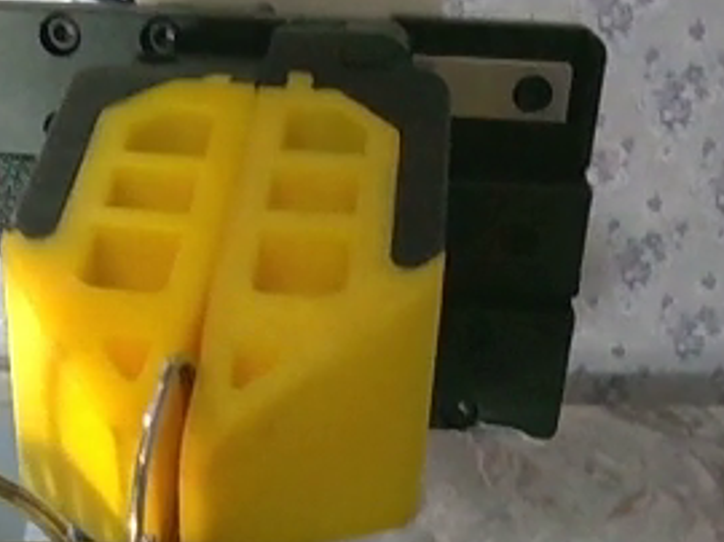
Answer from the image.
Please report the distance between the lens and the spot at (647, 17).
A. 734 millimeters B. 412 millimeters
Answer: A
Please report the distance between the lens and the spot at (341, 468).
A. 113 millimeters B. 77 millimeters
Answer: A
Please report the distance between the lens and the spot at (4, 12).
A. 337 millimeters B. 1517 millimeters C. 715 millimeters D. 159 millimeters
Answer: D
Please report the distance between the lens and the spot at (116, 229).
A. 202 millimeters B. 119 millimeters C. 71 millimeters D. 341 millimeters
Answer: B
Please report the distance between the lens and the spot at (658, 245).
A. 821 millimeters B. 6018 millimeters C. 3098 millimeters D. 1595 millimeters
Answer: A
Please report the distance between the lens and the spot at (100, 366).
A. 58 millimeters B. 105 millimeters
Answer: B
Quick one: depth of the spot at (197, 468)?
A. 100 millimeters B. 146 millimeters C. 68 millimeters
Answer: A
